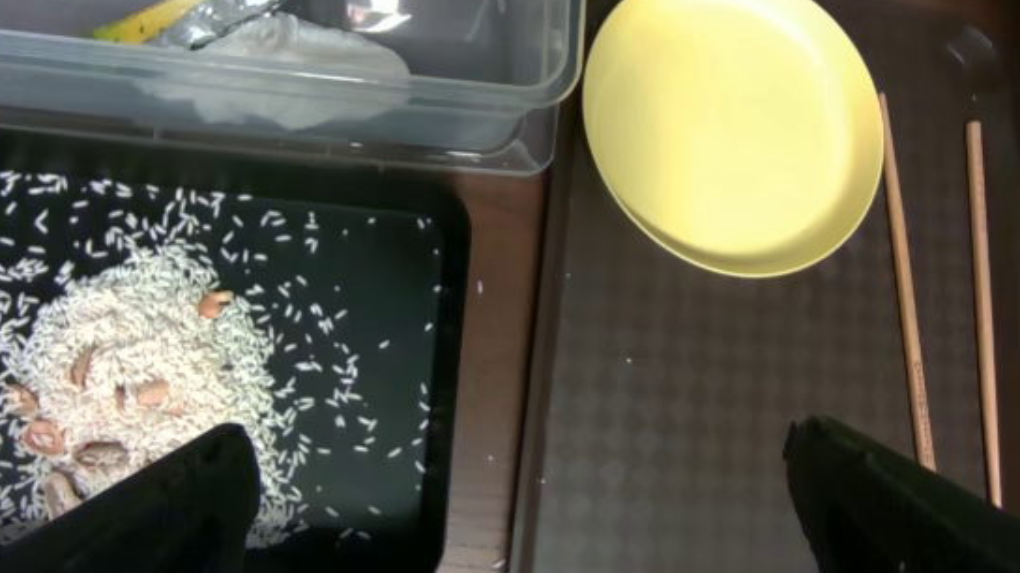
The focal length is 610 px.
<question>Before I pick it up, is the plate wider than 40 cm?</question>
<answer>No</answer>
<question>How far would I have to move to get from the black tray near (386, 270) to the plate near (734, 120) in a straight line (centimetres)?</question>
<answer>22.1</answer>
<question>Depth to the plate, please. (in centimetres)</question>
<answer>36.3</answer>
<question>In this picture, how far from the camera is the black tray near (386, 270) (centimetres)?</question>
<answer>31.3</answer>
